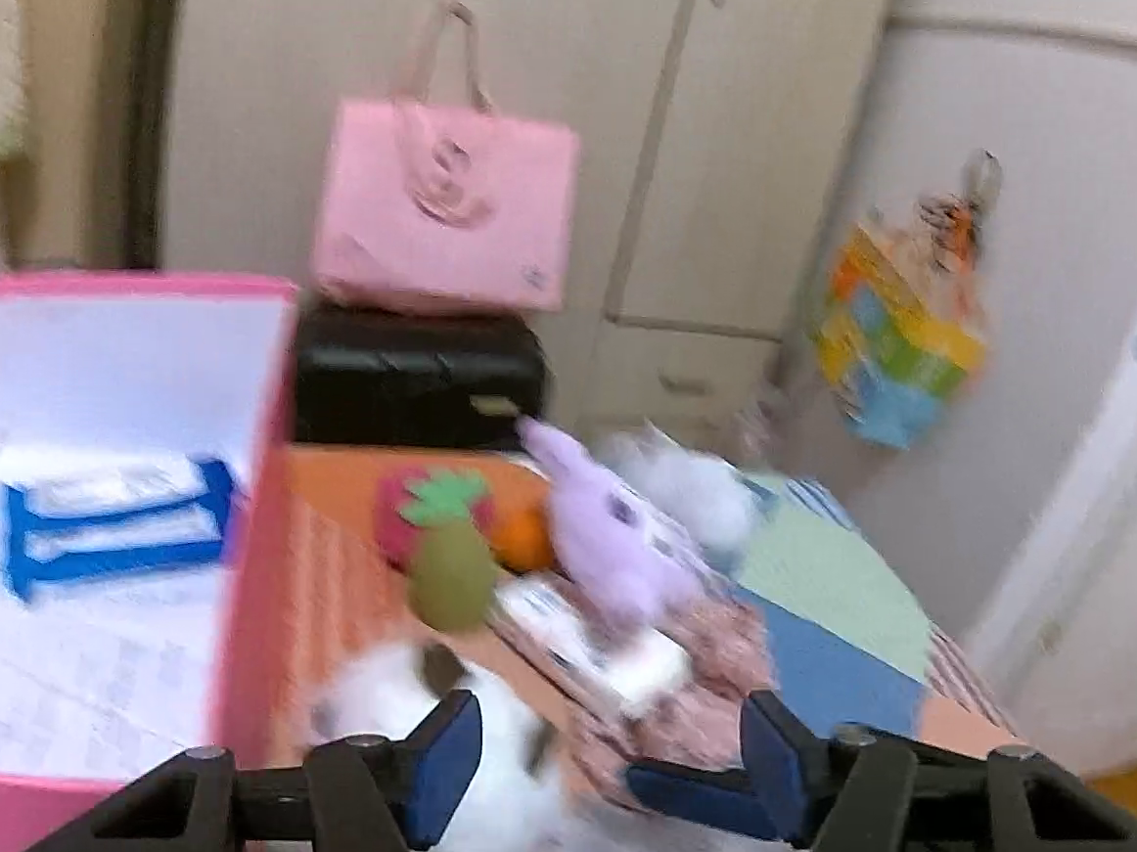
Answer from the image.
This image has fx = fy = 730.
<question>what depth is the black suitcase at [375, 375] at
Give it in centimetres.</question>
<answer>Approximately 84.6 centimetres.</answer>
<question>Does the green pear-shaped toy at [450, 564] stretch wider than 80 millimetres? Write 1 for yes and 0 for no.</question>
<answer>0</answer>
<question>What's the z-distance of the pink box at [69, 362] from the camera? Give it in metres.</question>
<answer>Approximately 0.304 metres.</answer>
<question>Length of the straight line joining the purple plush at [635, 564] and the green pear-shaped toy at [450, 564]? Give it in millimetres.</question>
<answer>81 millimetres</answer>
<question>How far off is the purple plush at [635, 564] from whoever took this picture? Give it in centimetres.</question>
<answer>Maybe 28.4 centimetres.</answer>
